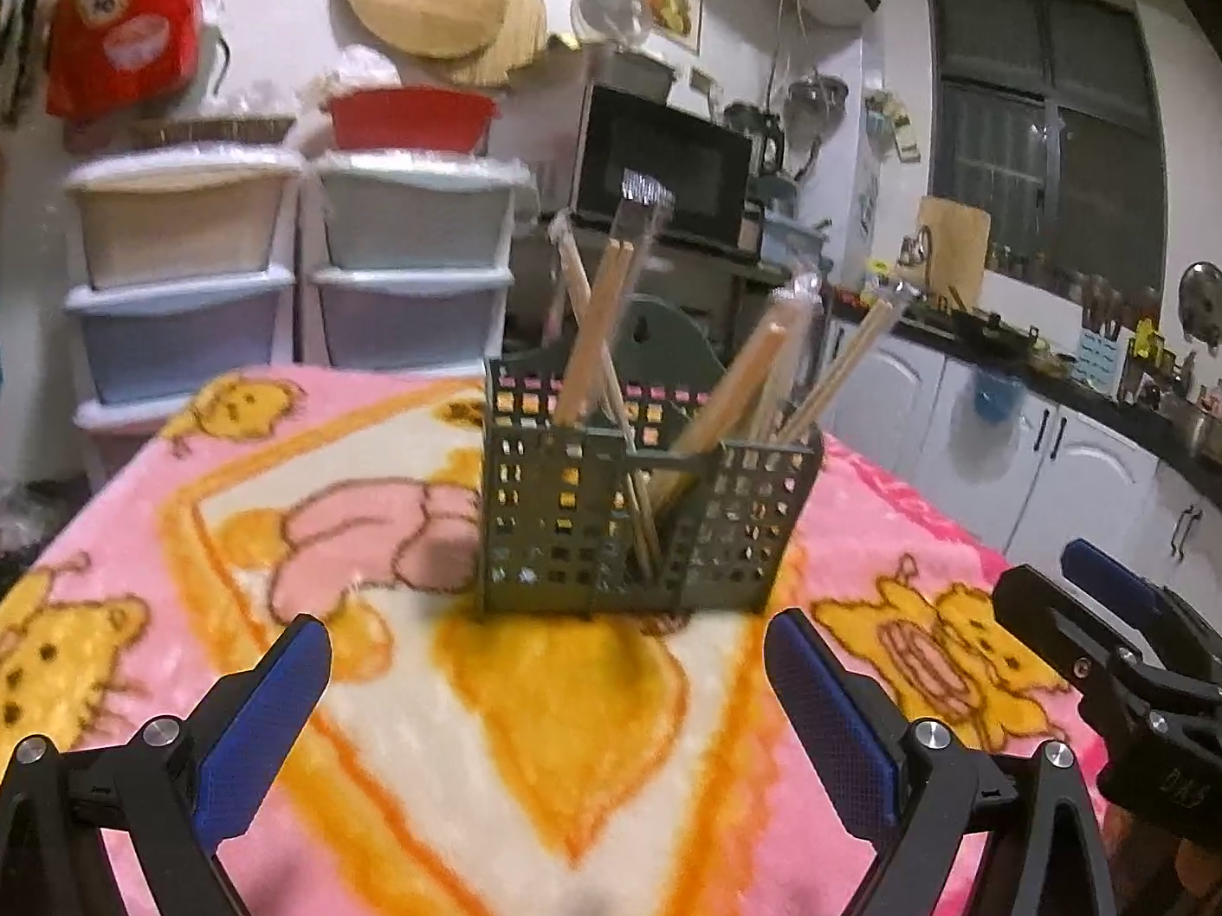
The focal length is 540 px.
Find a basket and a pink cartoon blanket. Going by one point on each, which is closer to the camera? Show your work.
Basket: at (557, 522), depth ≈ 25.7 cm
Pink cartoon blanket: at (514, 819), depth ≈ 16.8 cm
Compare the depths: 16.8 < 25.7
Closer to the camera: pink cartoon blanket
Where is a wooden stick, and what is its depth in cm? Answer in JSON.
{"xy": [740, 385], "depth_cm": 21.3}
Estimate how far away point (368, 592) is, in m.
0.28
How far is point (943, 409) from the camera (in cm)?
127.8
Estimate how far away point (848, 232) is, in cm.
164.0
